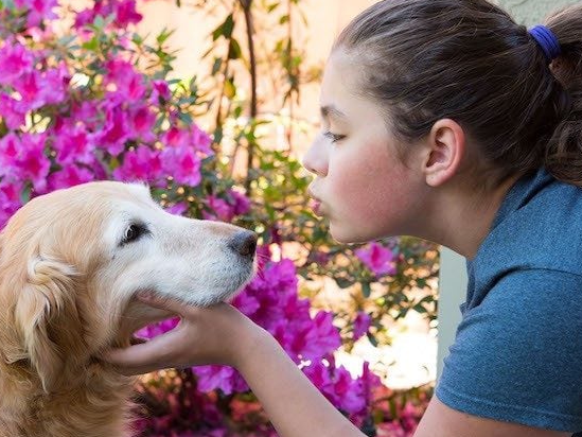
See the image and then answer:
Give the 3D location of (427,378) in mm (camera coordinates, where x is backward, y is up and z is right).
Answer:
(-4530, -737, 631)

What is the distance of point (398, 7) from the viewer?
6.51 ft

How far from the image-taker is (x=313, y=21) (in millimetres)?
5258

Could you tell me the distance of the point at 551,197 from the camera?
186cm

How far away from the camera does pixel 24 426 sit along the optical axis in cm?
211

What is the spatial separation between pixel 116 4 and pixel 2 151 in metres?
0.85

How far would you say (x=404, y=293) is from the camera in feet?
12.3

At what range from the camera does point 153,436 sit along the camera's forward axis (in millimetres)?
3558

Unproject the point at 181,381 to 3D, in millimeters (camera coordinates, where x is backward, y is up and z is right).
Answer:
(-3522, -587, -394)

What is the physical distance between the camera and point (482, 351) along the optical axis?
5.68 ft

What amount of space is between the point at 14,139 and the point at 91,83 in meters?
0.35

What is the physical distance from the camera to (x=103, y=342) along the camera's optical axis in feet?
7.10

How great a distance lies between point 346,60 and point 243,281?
534 mm

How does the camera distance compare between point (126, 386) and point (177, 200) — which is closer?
point (126, 386)

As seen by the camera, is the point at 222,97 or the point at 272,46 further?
the point at 272,46

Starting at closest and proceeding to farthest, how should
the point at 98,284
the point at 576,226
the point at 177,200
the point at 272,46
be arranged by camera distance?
1. the point at 576,226
2. the point at 98,284
3. the point at 177,200
4. the point at 272,46

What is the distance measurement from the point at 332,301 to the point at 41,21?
1.74 metres

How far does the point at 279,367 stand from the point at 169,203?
1202mm

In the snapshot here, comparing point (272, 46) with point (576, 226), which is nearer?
point (576, 226)

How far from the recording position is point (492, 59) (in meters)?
1.92

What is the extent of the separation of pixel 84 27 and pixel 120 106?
21.4 inches

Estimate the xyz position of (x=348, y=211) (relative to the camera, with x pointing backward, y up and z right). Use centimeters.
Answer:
(-199, 1, 12)

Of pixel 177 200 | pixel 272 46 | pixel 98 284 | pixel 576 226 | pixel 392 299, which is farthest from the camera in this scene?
pixel 272 46
